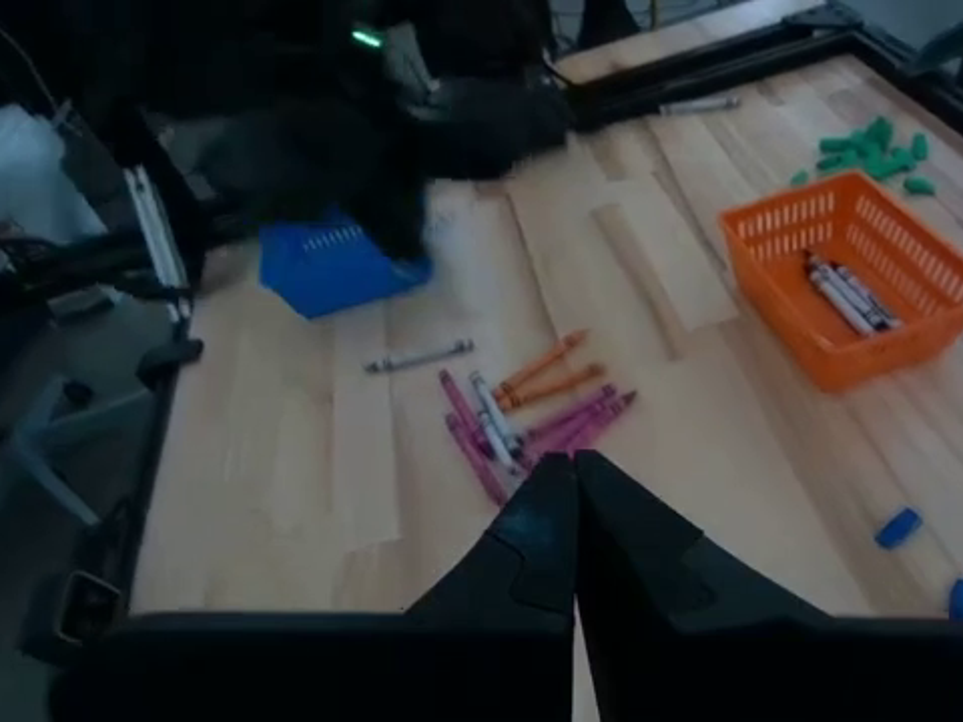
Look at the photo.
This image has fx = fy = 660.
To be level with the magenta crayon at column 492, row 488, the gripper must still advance 0.28 meters.
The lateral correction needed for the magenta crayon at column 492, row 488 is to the left.
